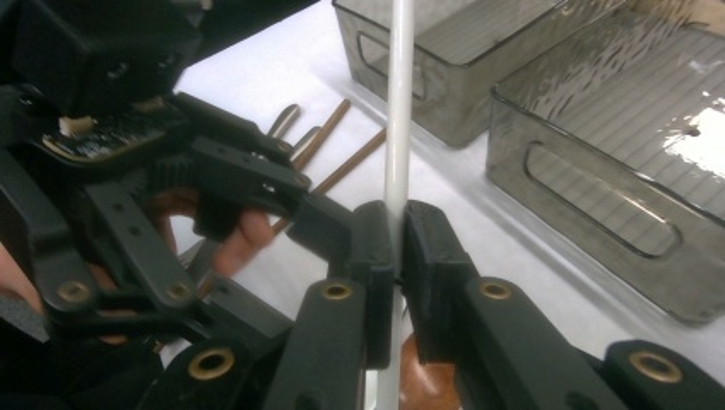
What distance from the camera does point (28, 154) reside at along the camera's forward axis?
11.1cm

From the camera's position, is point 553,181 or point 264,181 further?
point 553,181

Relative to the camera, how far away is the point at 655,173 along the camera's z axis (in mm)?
248

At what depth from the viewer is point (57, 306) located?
0.086 meters

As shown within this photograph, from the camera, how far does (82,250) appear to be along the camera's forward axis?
0.116 metres

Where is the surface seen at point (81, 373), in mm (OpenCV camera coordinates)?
(-248, 149, 326)

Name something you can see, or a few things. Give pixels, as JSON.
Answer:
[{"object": "stick", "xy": [397, 128]}]

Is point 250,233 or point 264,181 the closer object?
point 264,181

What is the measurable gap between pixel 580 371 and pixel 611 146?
27.3cm

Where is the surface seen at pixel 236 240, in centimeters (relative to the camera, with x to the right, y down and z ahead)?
(-5.8, 1.6, 17.4)

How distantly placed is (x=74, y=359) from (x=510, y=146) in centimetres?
41.6

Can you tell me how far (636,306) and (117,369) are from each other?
15.03 inches

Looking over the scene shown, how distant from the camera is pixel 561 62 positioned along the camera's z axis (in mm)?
242

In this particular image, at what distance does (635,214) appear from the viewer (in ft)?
0.723

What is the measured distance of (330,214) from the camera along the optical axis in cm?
14.8

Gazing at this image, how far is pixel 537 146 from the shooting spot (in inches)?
8.23

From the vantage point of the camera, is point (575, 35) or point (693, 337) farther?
point (575, 35)
